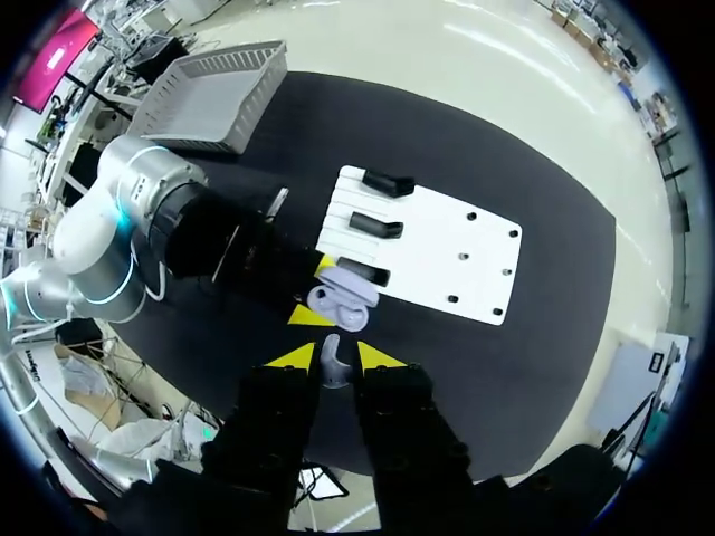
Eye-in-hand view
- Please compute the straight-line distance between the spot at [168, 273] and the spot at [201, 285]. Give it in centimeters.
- Roughly 8.6 cm.
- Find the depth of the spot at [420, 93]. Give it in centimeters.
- Maybe 32.7 cm.
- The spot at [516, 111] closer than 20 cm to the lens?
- No.
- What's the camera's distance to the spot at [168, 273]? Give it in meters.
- The depth is 0.337 m.
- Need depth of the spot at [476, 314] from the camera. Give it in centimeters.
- Maybe 29.4 cm.
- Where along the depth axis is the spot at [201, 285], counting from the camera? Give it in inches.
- 13.0 in.
